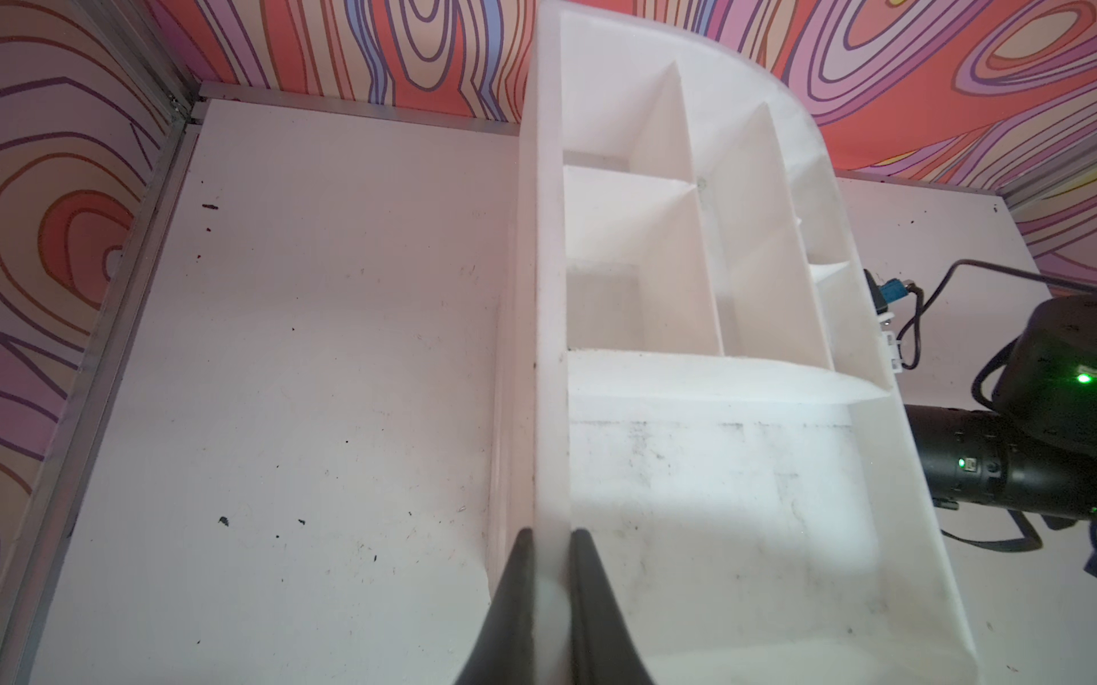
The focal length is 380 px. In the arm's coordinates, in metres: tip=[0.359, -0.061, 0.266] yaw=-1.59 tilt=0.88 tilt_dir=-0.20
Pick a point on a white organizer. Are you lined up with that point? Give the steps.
White organizer: pixel (703, 429)
Where the gripper would land if lowered straight down: (551, 552)
Gap right in the image ≈ 0.080 m
Gap up in the image ≈ 0.040 m
Image right, in the arm's axes = (cos(yaw), sin(yaw)) = (cos(-1.59), sin(-1.59)) = (-0.019, -1.000)
Image up, in the arm's axes = (-sin(yaw), cos(yaw)) = (1.000, -0.019)
Move = gap right × image right + gap up × image up = 0.080 × (-0.019, -1.000) + 0.040 × (1.000, -0.019) = (0.038, -0.081) m
Goal = tip + move = (0.359, -0.061) + (0.038, -0.081) = (0.397, -0.142) m
Length of the move = √(0.038² + (-0.081)²) = 0.089 m
Lined up (within 0.02 m)? 0.089 ≥ 0.02, so no
